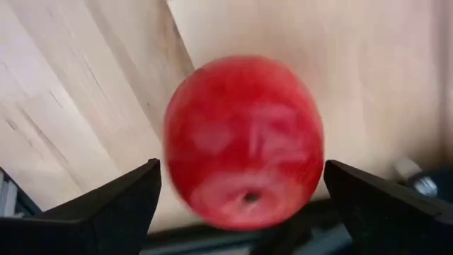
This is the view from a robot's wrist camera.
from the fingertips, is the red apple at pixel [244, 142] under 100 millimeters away yes
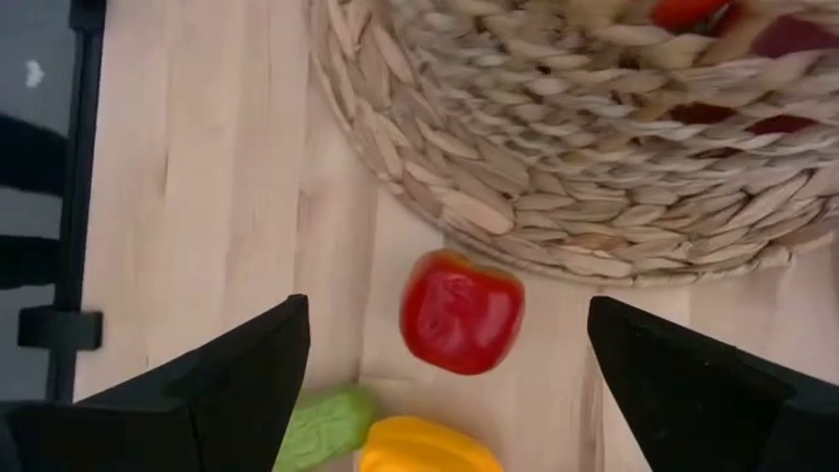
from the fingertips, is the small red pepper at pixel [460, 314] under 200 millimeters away yes
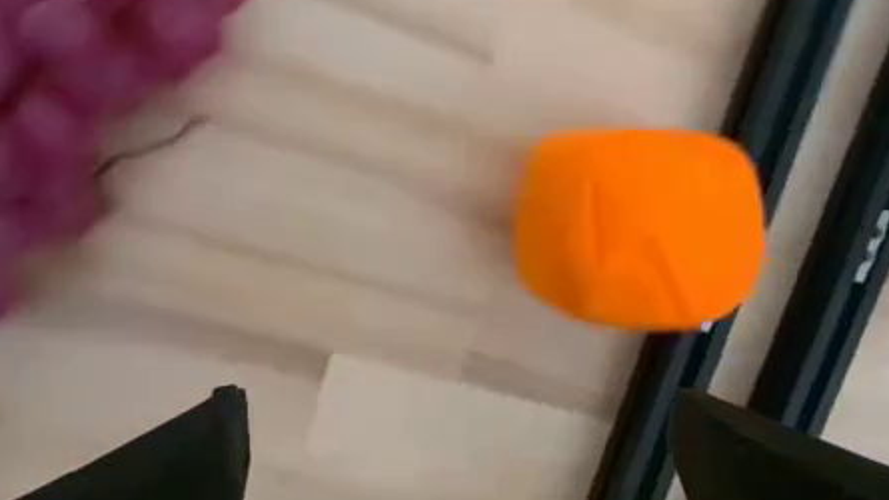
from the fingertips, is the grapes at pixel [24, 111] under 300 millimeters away yes
